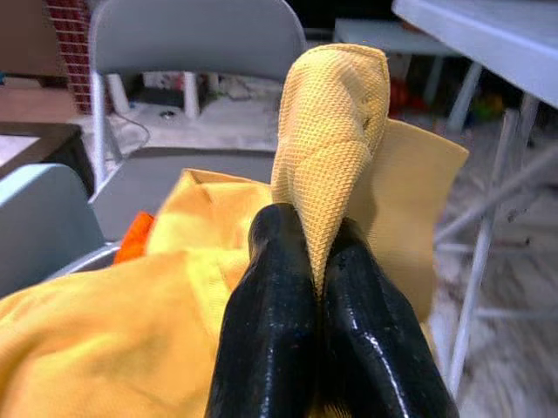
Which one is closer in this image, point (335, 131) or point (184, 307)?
point (335, 131)

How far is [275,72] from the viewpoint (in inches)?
28.78

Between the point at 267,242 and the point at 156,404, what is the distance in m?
0.074

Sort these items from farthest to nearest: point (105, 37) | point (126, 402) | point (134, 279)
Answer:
point (105, 37) > point (134, 279) > point (126, 402)

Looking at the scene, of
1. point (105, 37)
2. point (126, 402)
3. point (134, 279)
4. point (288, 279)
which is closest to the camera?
point (288, 279)

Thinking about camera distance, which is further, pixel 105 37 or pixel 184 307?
pixel 105 37

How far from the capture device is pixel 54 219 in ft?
1.107

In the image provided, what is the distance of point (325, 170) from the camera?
0.070m

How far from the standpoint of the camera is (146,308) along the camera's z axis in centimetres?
12.1

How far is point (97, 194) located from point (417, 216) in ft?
2.268

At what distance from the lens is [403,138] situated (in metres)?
0.111

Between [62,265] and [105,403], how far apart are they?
298 mm

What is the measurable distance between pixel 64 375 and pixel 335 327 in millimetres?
95

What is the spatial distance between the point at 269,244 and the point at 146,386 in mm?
76

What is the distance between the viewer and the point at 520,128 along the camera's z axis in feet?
2.550

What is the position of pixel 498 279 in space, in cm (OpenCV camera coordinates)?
(67.0, 21.5, 108.1)

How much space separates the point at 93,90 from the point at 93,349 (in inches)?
29.38

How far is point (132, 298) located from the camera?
0.121 m

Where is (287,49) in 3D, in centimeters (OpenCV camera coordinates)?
(1.2, -33.0, 72.0)

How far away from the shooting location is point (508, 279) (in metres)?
1.084

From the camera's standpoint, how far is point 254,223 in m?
0.081

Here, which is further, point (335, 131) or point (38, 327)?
point (38, 327)

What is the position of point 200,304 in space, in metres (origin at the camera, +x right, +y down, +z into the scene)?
(-0.029, 0.034, 0.128)
